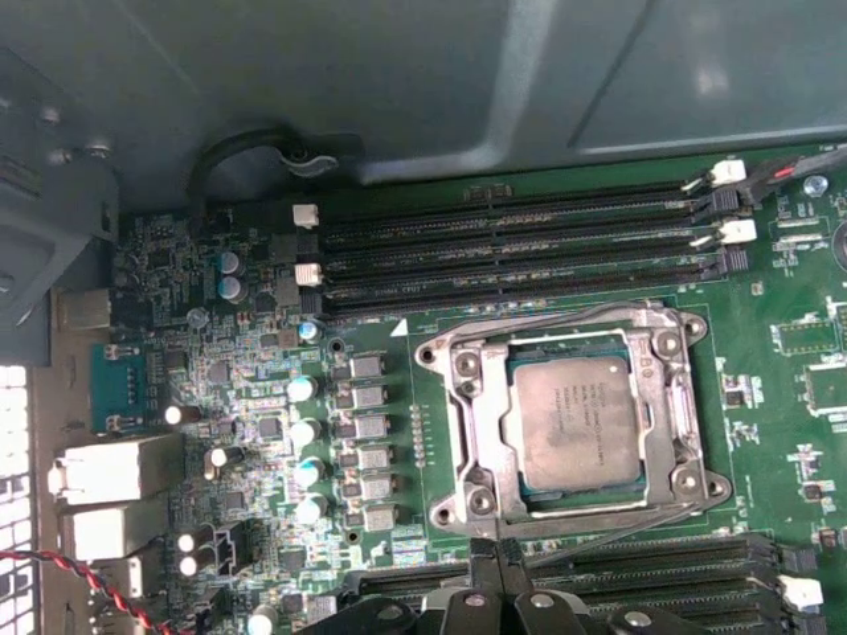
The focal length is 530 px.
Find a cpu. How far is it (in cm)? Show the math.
Location: (576, 426)
Edge pixels: (568, 359), (582, 489)
Apparent size = √((582 − 568)² + (489 − 359)²) = 131 px
Physical size ≈ 4.3 cm
Distance from the camera = focal length × physical size ÷ apparent size = 530 × 4.3 ÷ 131 = 17.4 cm
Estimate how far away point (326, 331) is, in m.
0.188
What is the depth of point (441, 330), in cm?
18.7
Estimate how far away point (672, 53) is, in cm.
13.0
